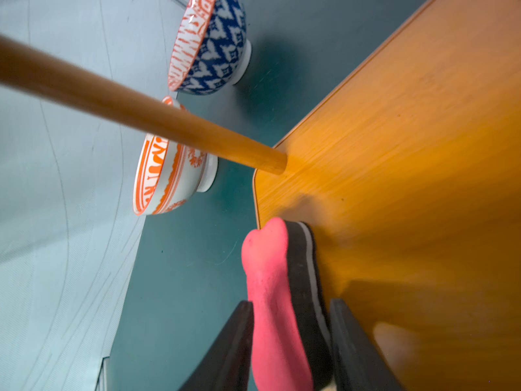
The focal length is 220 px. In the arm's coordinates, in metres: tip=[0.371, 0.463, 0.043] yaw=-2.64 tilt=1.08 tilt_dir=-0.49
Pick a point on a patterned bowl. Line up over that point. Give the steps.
Patterned bowl: at (211, 56)
Going straight down, the gripper lands at: (295, 318)
Error right in the picture ≈ -0.072 m
Error up in the picture ≈ 0.184 m
Picture right, in the arm's axes = (cos(yaw), sin(yaw)) = (cos(-2.64), sin(-2.64)) = (-0.877, -0.481)
Picture up, in the arm's axes = (-sin(yaw), cos(yaw)) = (0.481, -0.877)
Move = error right × picture right + error up × picture up = -0.072 × (-0.877, -0.481) + 0.184 × (0.481, -0.877) = (0.152, -0.127) m
Goal = tip + move = (0.371, 0.463) + (0.152, -0.127) = (0.523, 0.336) m
Length of the move = √(0.152² + (-0.127)²) = 0.198 m
Lined up before moving (within 0.02 m)? 0.198 ≥ 0.02, so no
